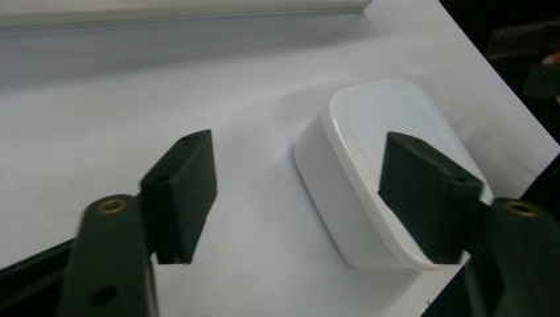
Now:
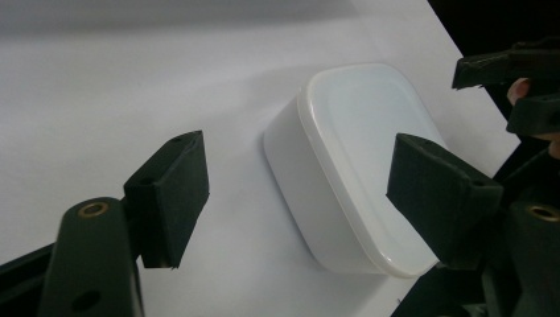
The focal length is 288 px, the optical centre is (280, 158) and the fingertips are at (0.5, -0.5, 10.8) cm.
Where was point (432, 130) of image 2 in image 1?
[453, 141]
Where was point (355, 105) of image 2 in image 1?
[375, 116]
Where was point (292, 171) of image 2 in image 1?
[320, 177]
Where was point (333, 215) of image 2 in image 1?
[358, 215]
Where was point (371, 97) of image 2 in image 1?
[390, 109]
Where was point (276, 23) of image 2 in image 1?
[302, 48]
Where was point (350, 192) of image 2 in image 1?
[372, 192]
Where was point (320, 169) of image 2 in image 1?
[344, 174]
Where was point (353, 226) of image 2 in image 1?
[376, 222]
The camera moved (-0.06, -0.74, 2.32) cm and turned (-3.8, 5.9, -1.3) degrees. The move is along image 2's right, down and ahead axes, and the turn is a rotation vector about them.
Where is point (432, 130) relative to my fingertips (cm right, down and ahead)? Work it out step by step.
In image 1: (453, 141)
Lens distortion: small
Corrected for the turn = (453, 141) rotated by (3.8, -5.9, 1.3) degrees = (416, 127)
Shift in x = 416 − 432 = -16 px
Pixels from centre = 416 − 280 = 136 px
Depth = (focal length × move right − pixels from centre × move ahead) / shift = (288 × (-0.06) − 136 × 2.32) / (-16) = (-17.28 − 315.52) / (-16) = -332.8 / (-16) = 20.8 cm
Right of the camera = (x − centre x) × depth / focal length = (432 − 280) × 20.8 / 288 = 11.0 cm
Down from the camera = (y − centre y) × depth / focal length = (130 − 158) × 20.8 / 288 = -2.0 cm
Offset = (right, down, depth) − fingertips = (11.0, -2.0, 20.8) − (0.5, -0.5, 10.8) = (10.5, -1.5, 10.0) cm
Between the fingers? no
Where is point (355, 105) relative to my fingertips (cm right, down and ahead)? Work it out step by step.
In image 1: (375, 116)
Lens distortion: small
Corrected for the turn = (375, 116) rotated by (3.8, -5.9, 1.3) degrees = (345, 100)
Shift in x = 345 − 355 = -10 px
Pixels from centre = 345 − 280 = 65 px
Depth = (focal length × move right − pixels from centre × move ahead) / shift = (288 × (-0.06) − 65 × 2.32) / (-10) = (-17.28 − 150.8) / (-10) = -168.08 / (-10) = 16.8 cm
Right of the camera = (x − centre x) × depth / focal length = (355 − 280) × 16.8 / 288 = 4.4 cm
Down from the camera = (y − centre y) × depth / focal length = (105 − 158) × 16.8 / 288 = -3.1 cm
Offset = (right, down, depth) − fingertips = (4.4, -3.1, 16.8) − (0.5, -0.5, 10.8) = (3.9, -2.6, 6.0) cm
Between the fingers? no
